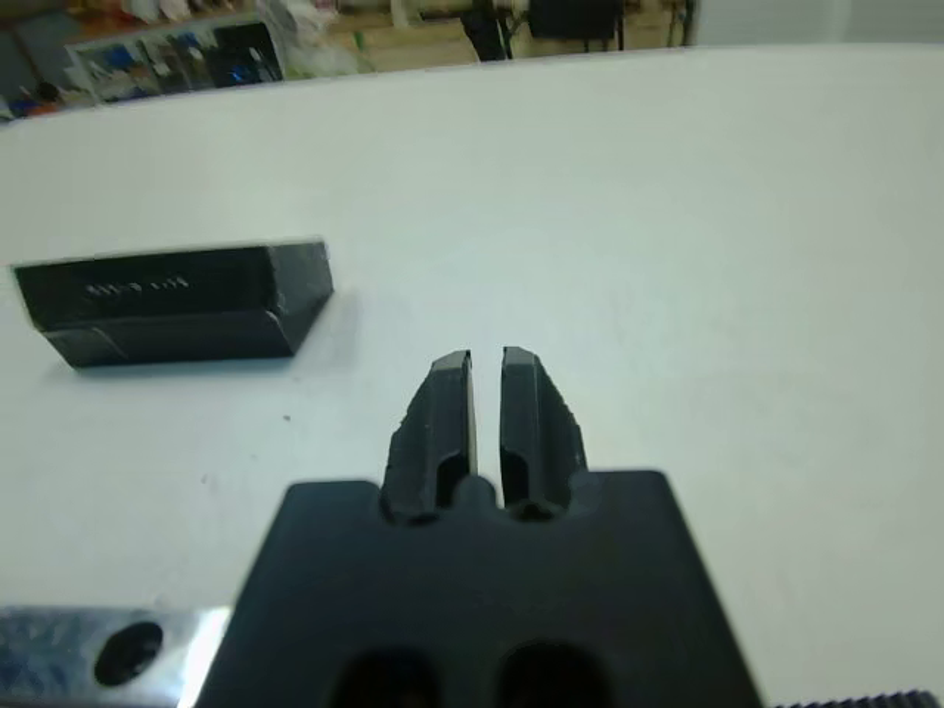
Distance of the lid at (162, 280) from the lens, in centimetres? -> 20.1 centimetres
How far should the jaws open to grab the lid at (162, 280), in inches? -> 2.2 inches
